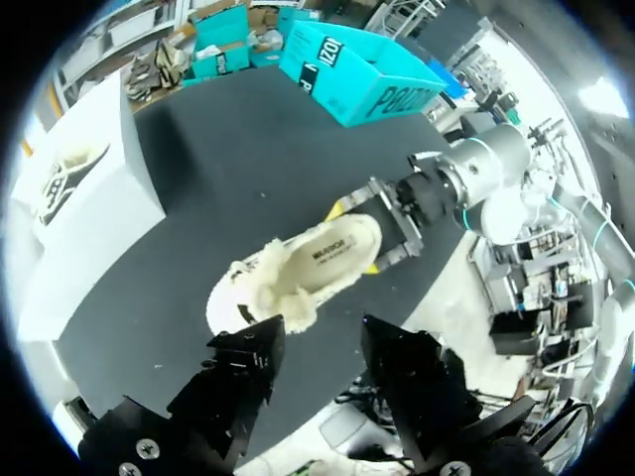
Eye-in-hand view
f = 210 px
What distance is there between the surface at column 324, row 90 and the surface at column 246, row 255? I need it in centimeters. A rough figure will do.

37

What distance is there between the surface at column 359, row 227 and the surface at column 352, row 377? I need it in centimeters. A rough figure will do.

24

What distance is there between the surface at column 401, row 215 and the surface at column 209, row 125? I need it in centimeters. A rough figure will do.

37

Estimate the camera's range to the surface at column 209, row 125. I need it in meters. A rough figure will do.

0.31

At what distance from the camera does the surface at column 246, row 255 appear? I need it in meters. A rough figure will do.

0.28

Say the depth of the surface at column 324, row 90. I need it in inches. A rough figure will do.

14

